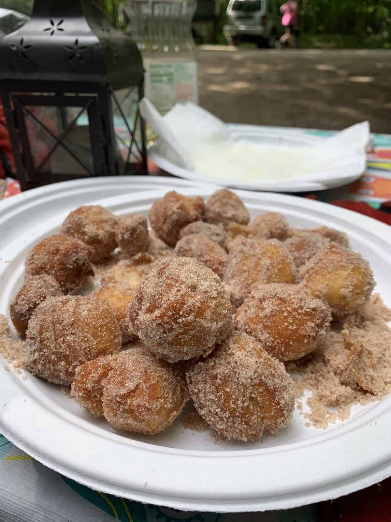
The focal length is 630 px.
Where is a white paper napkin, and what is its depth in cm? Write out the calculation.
Position in the image: (251, 158)
Opposite edges: (150, 125), (364, 165)
Span in the image = sqrt((364 - 150)**2 + (165 - 125)**2) = 218 px
Real span ~ 24.1 cm
Distance from the camera = focal length * real span / span in the image = 630 * 24.1 / 218 = 69.6 cm
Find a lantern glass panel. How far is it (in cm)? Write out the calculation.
Position in the image: (126, 128)
Opposite edges: (124, 89), (129, 173)
Span in the image = sqrt((129 - 124)**2 + (173 - 89)**2) = 84 px
Real span ~ 8.6 cm
Distance from the camera = focal length * real span / span in the image = 630 * 8.6 / 84 = 64.5 cm
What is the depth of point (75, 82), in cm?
56.0
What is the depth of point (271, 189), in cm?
59.8
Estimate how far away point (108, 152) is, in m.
0.606
